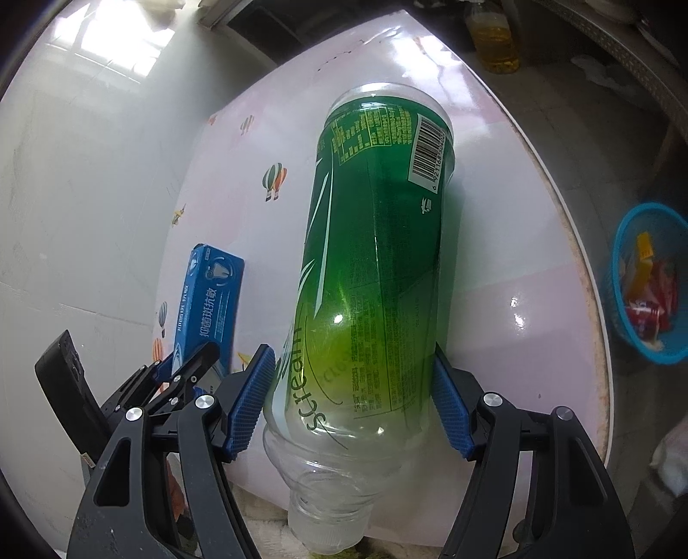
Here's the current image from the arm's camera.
1. Range to the spot at pixel 552,212?
11.0 cm
2. Is the spot at pixel 345,182 nearer to the camera than the spot at pixel 170,422, or the other way round?
the spot at pixel 170,422
3. Compute the depth of the green plastic bottle at 379,257 in camera coordinates.
9.2 cm
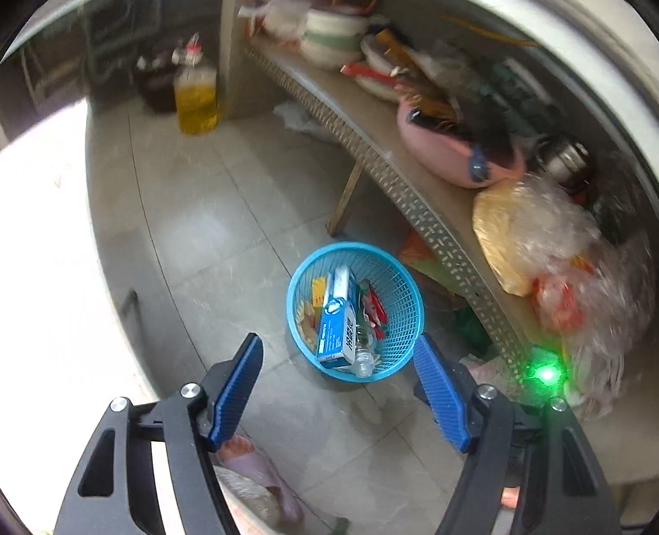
4. Range to the spot at pixel 286,432?
45.8 cm
5. Is the oil jug at 196,97 nearer to the camera than the spot at pixel 487,415, or the other way round?
the spot at pixel 487,415
6. Compute the depth of the spot at pixel 179,411 in camera coordinates.
6.3 cm
